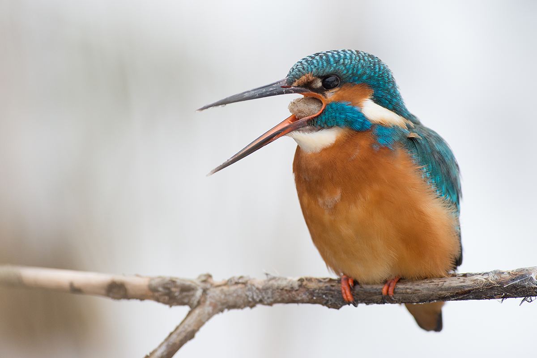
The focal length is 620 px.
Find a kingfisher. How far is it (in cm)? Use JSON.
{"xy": [368, 176], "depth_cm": 22.5}
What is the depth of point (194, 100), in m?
0.297
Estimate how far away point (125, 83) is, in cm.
27.0
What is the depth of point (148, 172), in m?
0.270
